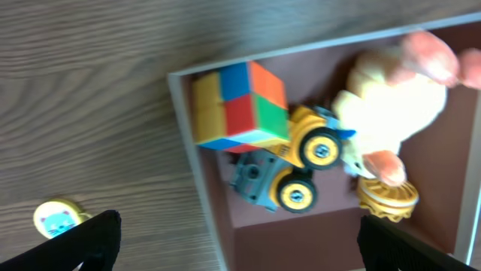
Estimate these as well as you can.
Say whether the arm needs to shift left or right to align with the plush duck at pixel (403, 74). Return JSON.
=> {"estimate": "right"}
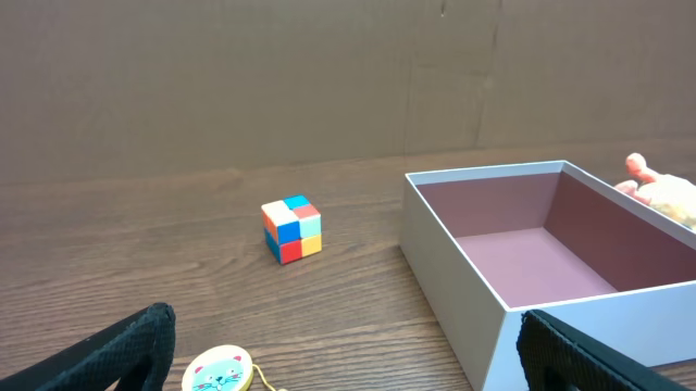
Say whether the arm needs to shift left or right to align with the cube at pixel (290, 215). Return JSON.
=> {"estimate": "left"}
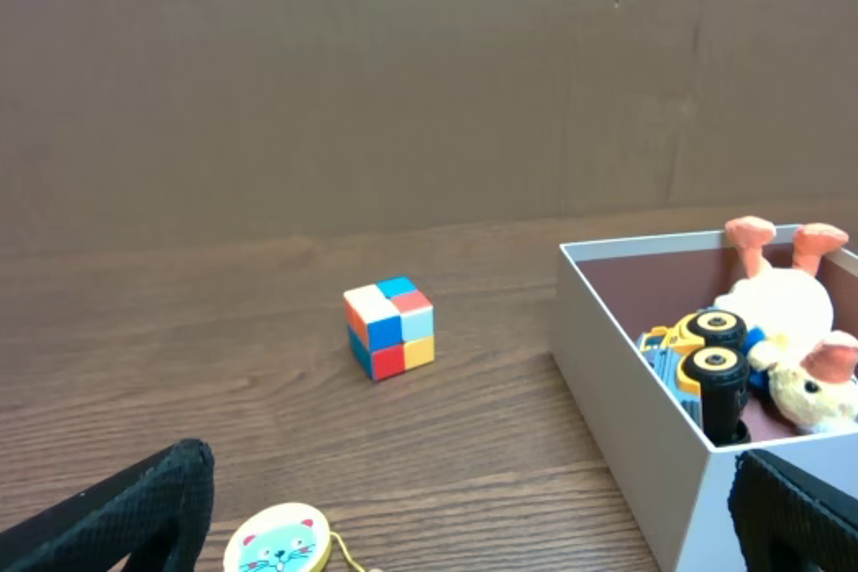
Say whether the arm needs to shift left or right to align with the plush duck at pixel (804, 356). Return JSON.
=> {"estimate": "right"}
